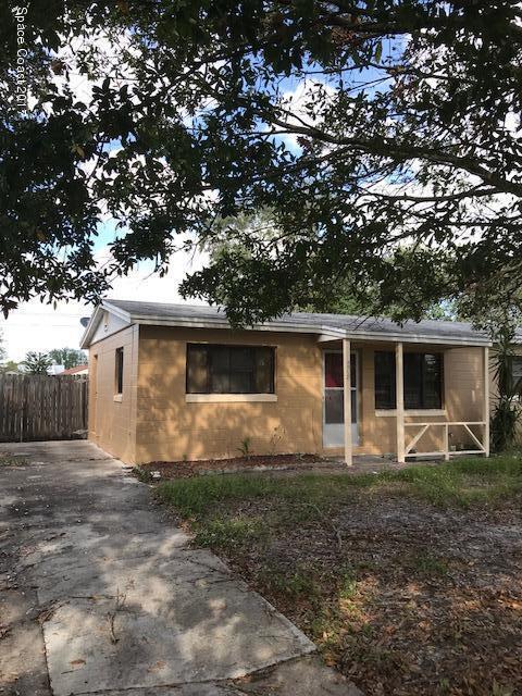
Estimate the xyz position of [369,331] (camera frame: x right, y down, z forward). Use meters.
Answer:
(2.26, -0.35, 11.85)

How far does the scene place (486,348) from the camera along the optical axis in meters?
13.5

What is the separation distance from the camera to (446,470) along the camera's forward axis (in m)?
10.1

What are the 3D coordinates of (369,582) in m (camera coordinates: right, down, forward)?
(0.87, 1.88, 4.54)

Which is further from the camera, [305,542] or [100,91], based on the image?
[305,542]

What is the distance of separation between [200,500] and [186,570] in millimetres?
2336

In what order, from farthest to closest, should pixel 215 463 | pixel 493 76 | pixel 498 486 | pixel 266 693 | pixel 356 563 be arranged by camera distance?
pixel 215 463 → pixel 498 486 → pixel 356 563 → pixel 493 76 → pixel 266 693

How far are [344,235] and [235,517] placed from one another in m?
3.46

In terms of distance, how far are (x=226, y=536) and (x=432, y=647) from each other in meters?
2.58

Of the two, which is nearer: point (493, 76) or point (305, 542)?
point (493, 76)

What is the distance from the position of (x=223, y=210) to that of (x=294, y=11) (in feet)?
6.22

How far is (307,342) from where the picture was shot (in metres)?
12.3

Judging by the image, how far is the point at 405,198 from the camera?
543 cm

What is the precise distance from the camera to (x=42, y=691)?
3.07 metres

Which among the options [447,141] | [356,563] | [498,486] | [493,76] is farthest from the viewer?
[498,486]

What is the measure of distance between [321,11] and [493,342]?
1176cm

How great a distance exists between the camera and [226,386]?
11500 millimetres

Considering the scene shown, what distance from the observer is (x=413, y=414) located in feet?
44.1

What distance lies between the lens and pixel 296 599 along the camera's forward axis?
421 centimetres

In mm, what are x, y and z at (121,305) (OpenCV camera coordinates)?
(-2850, -876, 11555)

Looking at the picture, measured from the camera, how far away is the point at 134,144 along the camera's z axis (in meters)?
3.71

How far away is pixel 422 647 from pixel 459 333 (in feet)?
35.7

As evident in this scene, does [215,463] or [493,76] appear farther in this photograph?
[215,463]
